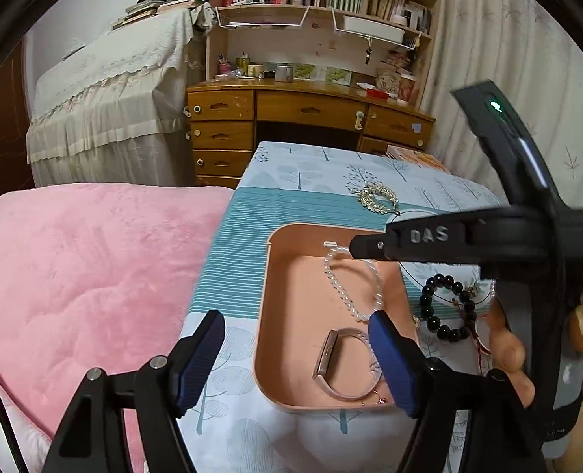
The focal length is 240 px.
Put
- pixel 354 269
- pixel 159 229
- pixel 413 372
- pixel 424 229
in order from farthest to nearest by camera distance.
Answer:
pixel 159 229
pixel 354 269
pixel 424 229
pixel 413 372

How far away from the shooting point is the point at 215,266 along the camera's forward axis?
0.260m

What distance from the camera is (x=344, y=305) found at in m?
0.233

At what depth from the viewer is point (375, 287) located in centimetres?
24.9

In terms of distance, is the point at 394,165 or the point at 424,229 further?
the point at 394,165

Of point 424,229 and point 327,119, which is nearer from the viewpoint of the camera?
point 424,229

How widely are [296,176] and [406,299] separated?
0.297 meters

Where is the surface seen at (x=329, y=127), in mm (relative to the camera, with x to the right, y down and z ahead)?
(172, -497, 1015)

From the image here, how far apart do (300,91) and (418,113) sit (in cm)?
54.9

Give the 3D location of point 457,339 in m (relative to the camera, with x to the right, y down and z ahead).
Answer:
(0.178, 0.107, 0.196)

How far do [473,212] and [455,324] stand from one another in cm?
21.5

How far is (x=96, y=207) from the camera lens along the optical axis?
1.695 feet

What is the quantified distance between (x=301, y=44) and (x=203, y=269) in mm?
1511

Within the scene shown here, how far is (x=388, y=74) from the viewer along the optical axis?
1.098 m

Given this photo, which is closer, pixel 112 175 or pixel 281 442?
pixel 281 442

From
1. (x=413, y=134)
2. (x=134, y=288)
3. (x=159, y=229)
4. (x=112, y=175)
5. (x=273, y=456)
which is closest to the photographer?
(x=273, y=456)

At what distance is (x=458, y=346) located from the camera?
198 mm

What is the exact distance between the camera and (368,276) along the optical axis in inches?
10.24

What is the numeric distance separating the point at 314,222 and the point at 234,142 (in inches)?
36.71

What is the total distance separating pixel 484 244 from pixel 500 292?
45 millimetres

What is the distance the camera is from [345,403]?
16.0cm

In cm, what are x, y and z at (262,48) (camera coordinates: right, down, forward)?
(-17.7, -117.2, 115.8)

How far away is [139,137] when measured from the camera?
958 millimetres
